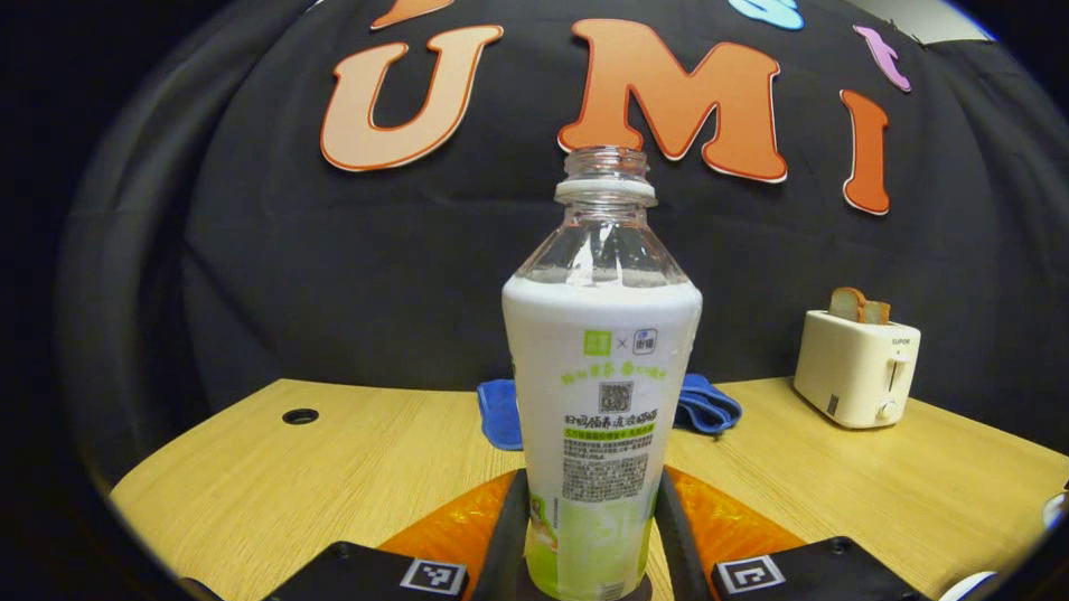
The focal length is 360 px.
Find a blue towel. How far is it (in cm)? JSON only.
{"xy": [709, 412], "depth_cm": 40.6}
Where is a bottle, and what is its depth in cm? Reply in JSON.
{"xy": [600, 294], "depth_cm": 7.8}
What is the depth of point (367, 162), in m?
0.400
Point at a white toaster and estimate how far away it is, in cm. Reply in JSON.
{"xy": [859, 356], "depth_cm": 37.8}
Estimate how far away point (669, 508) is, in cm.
10.1
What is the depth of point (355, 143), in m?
0.391
